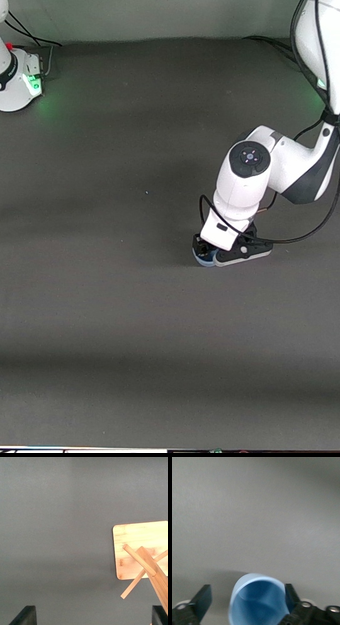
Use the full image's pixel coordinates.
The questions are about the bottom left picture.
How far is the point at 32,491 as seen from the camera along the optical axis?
0.570 m

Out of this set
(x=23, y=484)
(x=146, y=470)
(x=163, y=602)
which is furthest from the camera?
(x=23, y=484)

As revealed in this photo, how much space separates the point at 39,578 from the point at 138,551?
0.308 metres

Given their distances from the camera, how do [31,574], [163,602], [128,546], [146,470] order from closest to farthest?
[163,602], [128,546], [146,470], [31,574]

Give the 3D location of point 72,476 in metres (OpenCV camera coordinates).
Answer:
(-0.031, -0.178, 0.548)

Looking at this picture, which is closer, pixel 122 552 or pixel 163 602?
pixel 163 602

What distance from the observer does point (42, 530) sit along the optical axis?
0.585m

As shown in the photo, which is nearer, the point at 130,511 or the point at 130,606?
the point at 130,511

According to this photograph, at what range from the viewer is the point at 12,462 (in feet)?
1.850

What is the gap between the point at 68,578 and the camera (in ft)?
1.967

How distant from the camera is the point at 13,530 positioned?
0.596 metres

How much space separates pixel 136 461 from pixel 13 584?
509 millimetres

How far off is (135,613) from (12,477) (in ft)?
1.767

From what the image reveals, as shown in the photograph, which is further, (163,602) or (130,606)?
(130,606)

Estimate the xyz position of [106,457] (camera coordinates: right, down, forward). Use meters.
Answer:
(0.060, -0.224, 0.528)

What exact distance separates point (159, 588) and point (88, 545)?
1.014 ft

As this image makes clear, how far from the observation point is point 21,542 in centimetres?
60.0

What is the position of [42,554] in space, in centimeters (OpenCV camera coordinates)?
(-12.3, 3.9, 59.7)

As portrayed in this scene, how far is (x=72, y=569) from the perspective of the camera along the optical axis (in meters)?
0.593

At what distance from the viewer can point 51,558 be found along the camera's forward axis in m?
0.596

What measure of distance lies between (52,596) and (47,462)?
39.1 cm

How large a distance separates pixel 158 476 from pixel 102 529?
209mm

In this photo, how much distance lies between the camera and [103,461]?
530 millimetres
